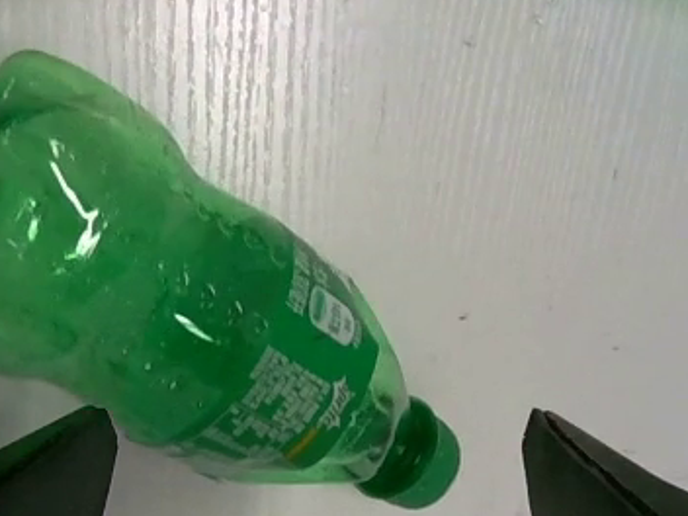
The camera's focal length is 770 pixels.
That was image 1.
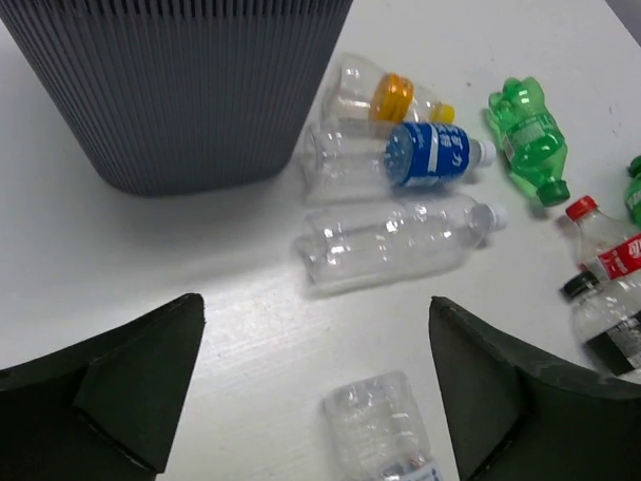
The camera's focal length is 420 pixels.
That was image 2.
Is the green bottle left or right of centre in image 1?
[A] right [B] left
[B]
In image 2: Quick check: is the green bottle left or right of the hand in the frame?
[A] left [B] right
[B]
